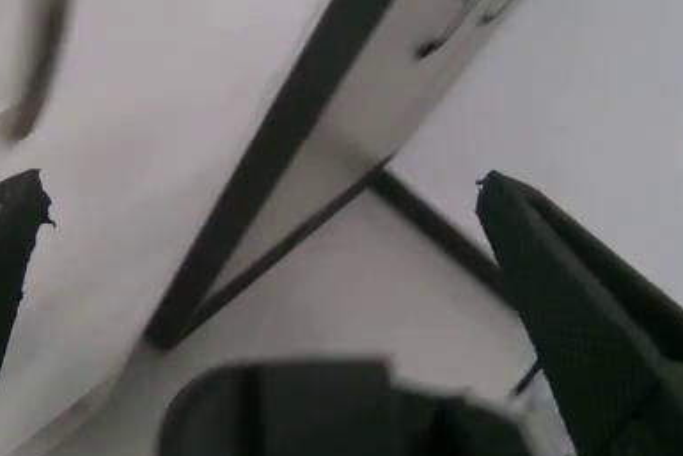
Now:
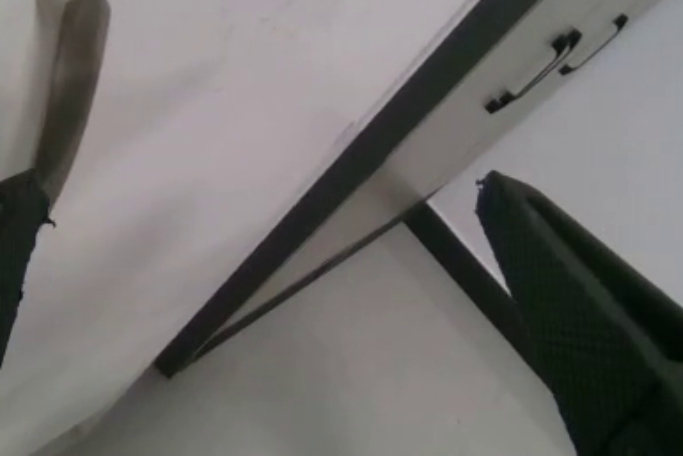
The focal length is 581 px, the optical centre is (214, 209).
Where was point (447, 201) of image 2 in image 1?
[409, 166]
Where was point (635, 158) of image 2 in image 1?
[566, 95]
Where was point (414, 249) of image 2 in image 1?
[390, 217]
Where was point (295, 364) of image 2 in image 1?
[285, 329]
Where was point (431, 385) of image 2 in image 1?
[417, 335]
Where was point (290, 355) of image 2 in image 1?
[279, 321]
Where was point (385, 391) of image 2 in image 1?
[374, 344]
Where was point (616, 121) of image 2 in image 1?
[544, 63]
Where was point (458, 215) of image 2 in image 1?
[419, 175]
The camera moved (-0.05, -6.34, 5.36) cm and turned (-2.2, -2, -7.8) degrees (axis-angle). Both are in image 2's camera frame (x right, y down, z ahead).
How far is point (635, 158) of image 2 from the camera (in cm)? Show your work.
Same point in image 1: (566, 95)
Lens distortion: too large to triangulate
Estimated depth ≈ 83.3 cm
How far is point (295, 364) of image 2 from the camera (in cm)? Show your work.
Same point in image 1: (285, 329)
Lens distortion: small
Corrected for the turn = (285, 329) rotated by (2.2, 2, 7.8) degrees = (290, 316)
Disparity in y = 316 - 364 = -48 px
Pixels from centre = 316 - 209 = 107 px
Depth = (focal length × move down - pixels from centre × move ahead) / disparity = (581 × (-6.34) - 107 × 5.36) / (-48) = (-3683.54 - 573.52) / (-48) = -4257.06 / (-48) = 88.7 cm
